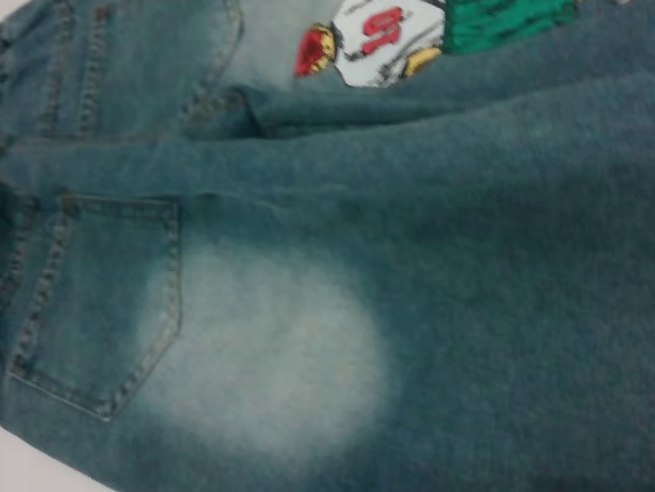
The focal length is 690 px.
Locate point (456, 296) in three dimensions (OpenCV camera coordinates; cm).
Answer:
(4.7, 1.9, 25.3)

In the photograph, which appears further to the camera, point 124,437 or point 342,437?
point 124,437

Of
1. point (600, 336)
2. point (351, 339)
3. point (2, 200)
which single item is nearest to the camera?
point (600, 336)

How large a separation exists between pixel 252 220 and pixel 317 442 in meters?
0.10

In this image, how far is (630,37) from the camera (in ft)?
0.79

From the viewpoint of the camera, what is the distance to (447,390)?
24.9 centimetres

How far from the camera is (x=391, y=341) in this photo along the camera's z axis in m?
0.27

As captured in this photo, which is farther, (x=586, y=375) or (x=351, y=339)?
(x=351, y=339)

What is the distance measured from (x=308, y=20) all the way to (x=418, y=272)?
14.6cm

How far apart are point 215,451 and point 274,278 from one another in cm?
8.0

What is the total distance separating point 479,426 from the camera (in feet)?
0.78

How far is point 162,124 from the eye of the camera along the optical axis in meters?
0.38

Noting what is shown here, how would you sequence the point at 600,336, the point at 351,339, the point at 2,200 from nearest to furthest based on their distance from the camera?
1. the point at 600,336
2. the point at 351,339
3. the point at 2,200

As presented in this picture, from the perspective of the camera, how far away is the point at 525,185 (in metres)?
0.24

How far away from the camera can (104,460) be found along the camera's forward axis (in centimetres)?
34.0

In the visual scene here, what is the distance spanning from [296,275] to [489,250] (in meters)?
0.09

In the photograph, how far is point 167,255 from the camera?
0.35 meters

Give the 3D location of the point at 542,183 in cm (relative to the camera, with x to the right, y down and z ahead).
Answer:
(7.2, -2.1, 23.5)

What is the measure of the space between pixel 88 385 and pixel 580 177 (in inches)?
10.37

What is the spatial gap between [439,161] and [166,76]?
199 mm

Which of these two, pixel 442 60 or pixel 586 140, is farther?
pixel 442 60

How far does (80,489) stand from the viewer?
35.2 cm

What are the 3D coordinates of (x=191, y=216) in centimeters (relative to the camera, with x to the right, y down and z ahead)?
(-6.7, -1.4, 34.0)
